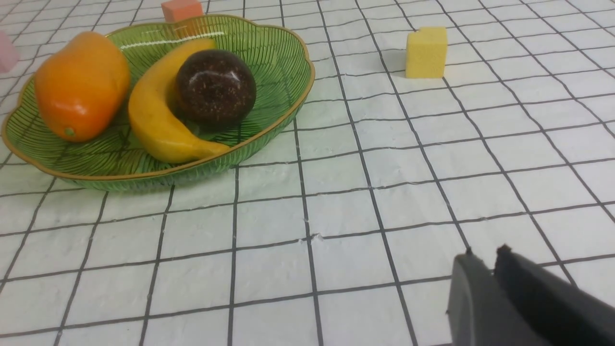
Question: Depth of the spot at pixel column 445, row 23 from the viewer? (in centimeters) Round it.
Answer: 49 cm

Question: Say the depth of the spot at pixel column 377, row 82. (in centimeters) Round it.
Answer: 41 cm

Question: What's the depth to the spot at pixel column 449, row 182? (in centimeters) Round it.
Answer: 31 cm

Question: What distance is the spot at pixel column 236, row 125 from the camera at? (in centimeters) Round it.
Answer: 36 cm

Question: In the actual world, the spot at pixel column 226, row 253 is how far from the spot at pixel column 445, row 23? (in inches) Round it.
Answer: 14 in

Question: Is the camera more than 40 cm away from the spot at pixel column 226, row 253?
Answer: nope

